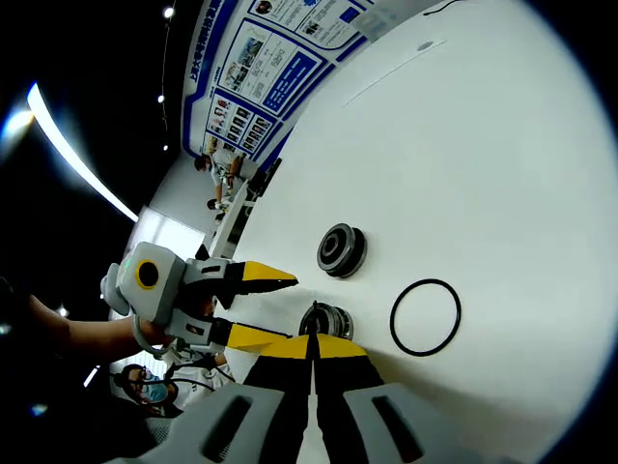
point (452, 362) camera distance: 0.067 meters
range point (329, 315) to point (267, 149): 3.542 meters
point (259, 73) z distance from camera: 1.784 meters
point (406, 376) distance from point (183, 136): 4.656 meters
